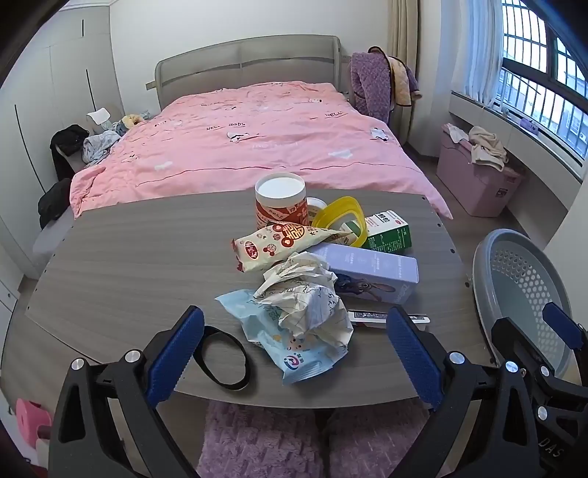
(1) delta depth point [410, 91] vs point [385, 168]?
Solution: 53.8 cm
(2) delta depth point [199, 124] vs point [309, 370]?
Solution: 84.7 cm
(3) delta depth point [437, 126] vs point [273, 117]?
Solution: 54.7 cm
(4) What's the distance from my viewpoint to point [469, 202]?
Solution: 124.3 cm
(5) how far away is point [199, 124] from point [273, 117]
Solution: 41.6 cm
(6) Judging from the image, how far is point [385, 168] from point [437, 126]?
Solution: 162.3 cm
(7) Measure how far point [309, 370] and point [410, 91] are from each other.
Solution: 172.5 cm
